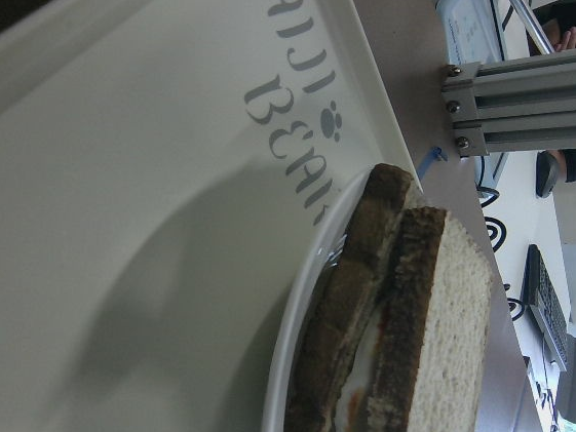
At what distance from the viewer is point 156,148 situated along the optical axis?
16.1 cm

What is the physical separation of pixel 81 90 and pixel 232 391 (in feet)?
0.41

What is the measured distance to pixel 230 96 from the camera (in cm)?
18.7

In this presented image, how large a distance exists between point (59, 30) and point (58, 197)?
4.7cm

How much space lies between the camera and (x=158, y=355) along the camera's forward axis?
6.45 inches

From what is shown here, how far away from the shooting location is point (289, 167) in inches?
8.51

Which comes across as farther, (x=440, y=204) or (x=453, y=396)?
(x=440, y=204)

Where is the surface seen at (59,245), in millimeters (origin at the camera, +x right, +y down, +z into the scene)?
(-65, 8, 137)

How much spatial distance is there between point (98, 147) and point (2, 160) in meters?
0.03

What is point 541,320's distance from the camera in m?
1.03

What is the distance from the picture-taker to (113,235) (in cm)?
15.0

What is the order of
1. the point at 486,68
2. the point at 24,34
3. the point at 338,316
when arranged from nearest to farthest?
the point at 24,34 < the point at 338,316 < the point at 486,68

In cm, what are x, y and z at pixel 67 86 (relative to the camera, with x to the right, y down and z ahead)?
(-6.3, -3.7, 13.7)

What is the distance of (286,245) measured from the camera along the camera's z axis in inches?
8.51

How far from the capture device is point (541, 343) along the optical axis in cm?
110.9

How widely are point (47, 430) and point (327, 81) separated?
0.608 feet

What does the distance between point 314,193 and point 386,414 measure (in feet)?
0.36

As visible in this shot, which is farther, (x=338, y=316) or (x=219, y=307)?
(x=219, y=307)

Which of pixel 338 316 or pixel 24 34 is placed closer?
pixel 24 34

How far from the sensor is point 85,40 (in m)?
0.14

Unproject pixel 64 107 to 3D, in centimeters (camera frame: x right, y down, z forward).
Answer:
(-6.4, -3.1, 13.7)

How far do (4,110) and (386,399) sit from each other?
14.1 cm

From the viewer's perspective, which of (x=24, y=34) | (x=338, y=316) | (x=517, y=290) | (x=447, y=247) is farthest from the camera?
(x=517, y=290)
